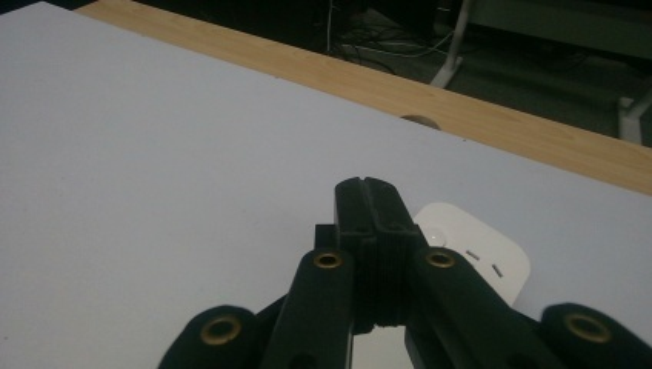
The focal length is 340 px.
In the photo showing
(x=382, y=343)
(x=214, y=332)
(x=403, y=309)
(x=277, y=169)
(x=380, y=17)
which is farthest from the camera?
(x=380, y=17)

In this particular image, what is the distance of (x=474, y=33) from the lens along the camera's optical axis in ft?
4.960

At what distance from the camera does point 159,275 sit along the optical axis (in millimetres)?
203

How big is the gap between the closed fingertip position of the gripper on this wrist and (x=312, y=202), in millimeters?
128

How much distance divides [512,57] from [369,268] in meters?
1.722

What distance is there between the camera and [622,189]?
252mm

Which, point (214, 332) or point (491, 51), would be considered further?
point (491, 51)

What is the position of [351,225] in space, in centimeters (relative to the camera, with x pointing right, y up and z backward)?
(0.6, -1.0, -8.0)

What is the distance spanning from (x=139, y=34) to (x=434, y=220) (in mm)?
392

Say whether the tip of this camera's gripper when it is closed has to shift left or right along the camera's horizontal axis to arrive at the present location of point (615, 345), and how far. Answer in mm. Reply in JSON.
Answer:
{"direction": "right", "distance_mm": 36}

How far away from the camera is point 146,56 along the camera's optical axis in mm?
358

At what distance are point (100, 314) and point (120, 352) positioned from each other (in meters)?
0.028

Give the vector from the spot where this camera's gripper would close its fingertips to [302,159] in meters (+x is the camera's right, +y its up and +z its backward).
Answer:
(-0.027, 0.026, -0.154)

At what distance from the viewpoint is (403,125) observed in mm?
294

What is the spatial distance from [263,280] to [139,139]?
0.171 m

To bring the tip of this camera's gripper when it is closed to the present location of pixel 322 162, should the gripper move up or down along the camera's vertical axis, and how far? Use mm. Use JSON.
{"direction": "up", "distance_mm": 24}

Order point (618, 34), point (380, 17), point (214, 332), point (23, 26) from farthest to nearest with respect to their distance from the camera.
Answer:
point (380, 17) → point (618, 34) → point (23, 26) → point (214, 332)

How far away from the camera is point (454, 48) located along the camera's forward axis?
4.208 ft

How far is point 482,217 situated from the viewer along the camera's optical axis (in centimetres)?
23.3

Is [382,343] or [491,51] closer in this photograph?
[382,343]

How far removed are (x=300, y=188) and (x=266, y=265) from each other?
0.064 m

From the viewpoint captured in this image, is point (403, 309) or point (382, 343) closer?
point (403, 309)

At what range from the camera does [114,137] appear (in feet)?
0.918

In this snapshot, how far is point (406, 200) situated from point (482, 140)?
11.6cm

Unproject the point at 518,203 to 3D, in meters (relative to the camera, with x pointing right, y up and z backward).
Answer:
(0.140, -0.014, -0.241)

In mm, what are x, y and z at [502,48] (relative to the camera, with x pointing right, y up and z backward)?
(810, 623, -1523)

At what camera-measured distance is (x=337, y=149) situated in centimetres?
27.3
